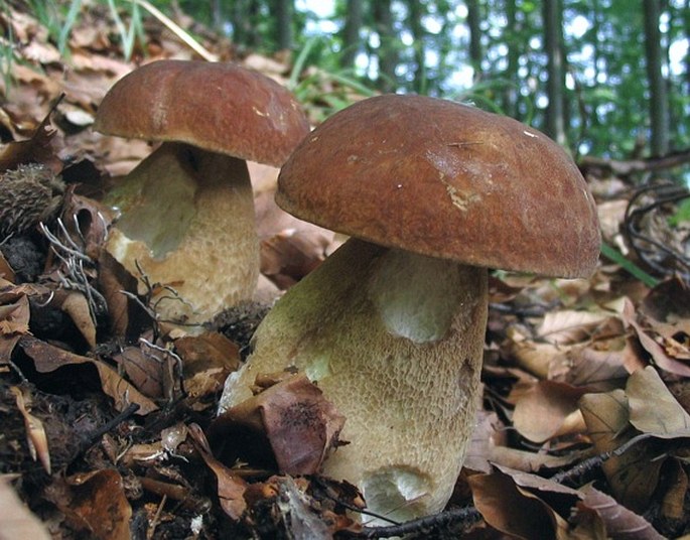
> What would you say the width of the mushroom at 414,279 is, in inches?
Somewhere near 4.4 inches.
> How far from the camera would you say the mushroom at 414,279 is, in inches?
That's 13.4 inches.
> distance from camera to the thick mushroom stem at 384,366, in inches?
That's 13.4 inches.
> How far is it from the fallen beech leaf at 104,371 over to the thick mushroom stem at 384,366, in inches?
Close to 3.8 inches.
